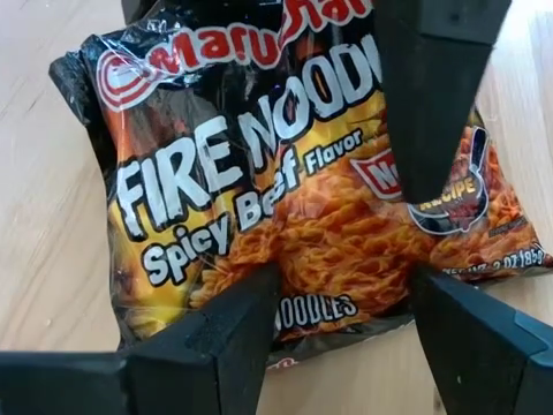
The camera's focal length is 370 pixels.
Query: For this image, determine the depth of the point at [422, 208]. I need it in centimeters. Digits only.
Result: 9.8
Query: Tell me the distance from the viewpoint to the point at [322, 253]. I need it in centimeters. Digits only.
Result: 9.8
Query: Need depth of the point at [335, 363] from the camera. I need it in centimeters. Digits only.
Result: 11.1
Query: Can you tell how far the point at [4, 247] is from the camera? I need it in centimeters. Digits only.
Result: 13.8
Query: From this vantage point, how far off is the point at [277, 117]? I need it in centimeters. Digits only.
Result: 10.1
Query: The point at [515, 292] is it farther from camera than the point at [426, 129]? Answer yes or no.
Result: Yes
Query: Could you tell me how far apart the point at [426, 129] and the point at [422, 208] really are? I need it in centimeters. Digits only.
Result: 2.9
